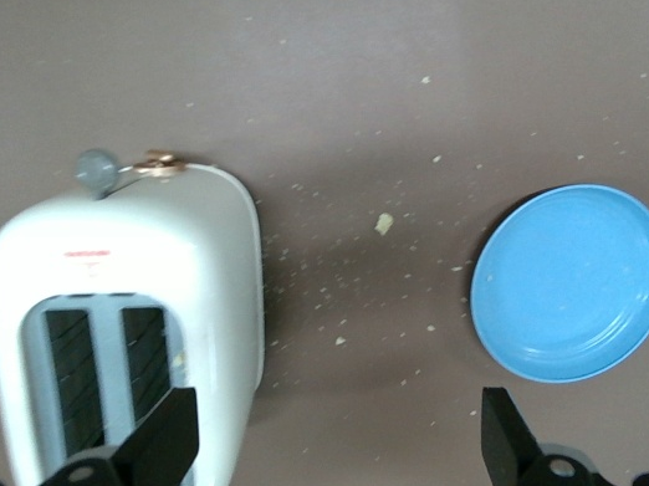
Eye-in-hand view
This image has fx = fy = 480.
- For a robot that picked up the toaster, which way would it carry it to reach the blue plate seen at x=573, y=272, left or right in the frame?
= right
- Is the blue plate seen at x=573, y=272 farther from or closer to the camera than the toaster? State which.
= farther
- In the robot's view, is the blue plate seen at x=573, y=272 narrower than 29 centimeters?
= yes
